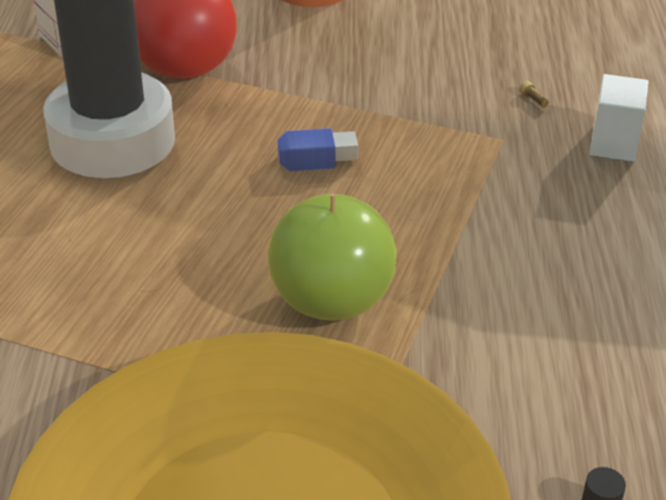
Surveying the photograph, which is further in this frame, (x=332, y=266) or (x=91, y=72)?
(x=91, y=72)

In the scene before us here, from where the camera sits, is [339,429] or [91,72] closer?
[339,429]

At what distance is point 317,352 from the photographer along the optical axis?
59.5cm

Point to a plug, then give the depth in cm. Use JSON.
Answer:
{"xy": [315, 148], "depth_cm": 73.5}

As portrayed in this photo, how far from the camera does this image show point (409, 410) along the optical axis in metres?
0.572

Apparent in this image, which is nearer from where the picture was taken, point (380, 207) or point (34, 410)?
point (34, 410)

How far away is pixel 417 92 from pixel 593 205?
0.514 ft

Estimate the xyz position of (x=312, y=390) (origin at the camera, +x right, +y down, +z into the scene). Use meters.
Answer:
(-0.010, 0.068, 0.588)

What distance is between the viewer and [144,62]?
80.7cm

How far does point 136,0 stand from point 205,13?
4.8 cm

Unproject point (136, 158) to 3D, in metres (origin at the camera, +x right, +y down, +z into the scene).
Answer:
(-0.118, -0.055, 0.729)

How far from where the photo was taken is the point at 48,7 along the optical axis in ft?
2.705

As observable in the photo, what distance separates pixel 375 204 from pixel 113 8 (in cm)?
18.8

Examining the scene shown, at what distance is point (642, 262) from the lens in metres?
0.683

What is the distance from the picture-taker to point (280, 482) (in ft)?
1.826

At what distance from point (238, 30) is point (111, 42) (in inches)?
7.66

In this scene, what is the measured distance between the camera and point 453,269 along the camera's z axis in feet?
2.222

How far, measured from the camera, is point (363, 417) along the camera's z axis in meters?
0.578
